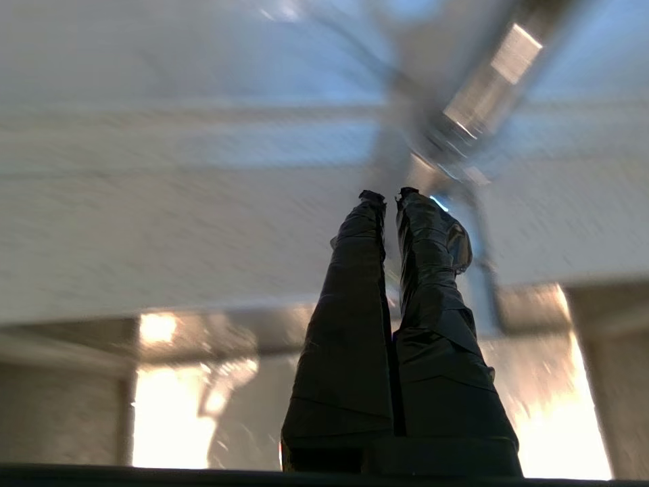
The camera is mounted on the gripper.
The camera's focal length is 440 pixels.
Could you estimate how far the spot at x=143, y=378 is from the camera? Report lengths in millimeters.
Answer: 416 mm
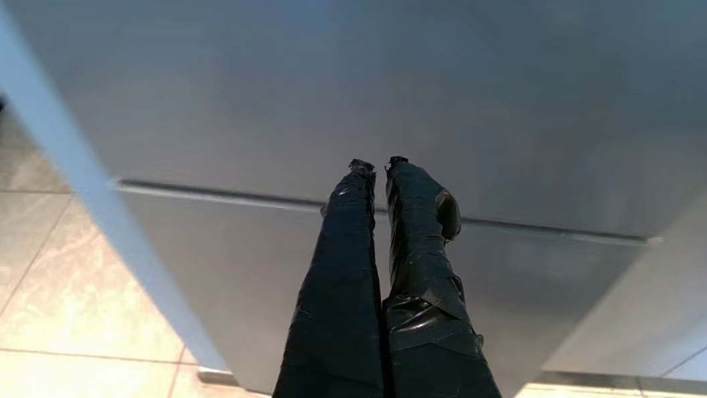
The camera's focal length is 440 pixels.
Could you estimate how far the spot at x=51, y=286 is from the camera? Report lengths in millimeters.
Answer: 1204 mm
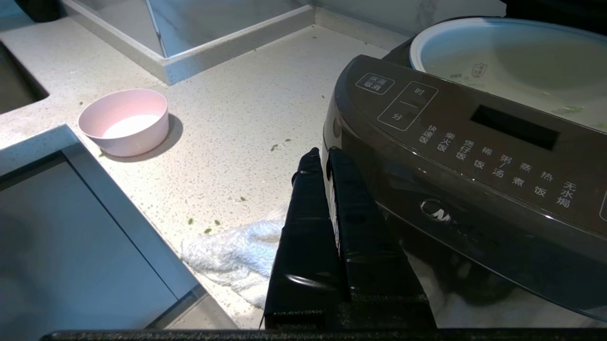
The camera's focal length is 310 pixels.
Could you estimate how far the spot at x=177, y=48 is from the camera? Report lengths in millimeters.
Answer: 552 mm
